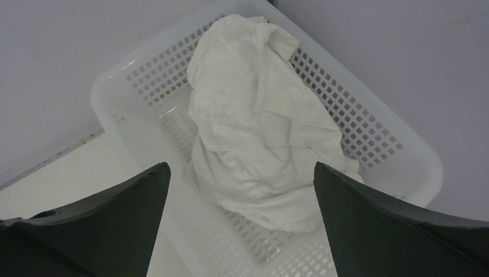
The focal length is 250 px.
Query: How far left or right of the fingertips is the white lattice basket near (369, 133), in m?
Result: Right: 0.153 m.
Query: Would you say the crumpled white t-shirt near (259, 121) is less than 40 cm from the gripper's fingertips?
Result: Yes.
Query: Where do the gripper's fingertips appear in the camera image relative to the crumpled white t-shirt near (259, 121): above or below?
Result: Below.
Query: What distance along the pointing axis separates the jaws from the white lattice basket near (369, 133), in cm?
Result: 11.4 cm.
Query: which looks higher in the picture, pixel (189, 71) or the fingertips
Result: Pixel (189, 71).
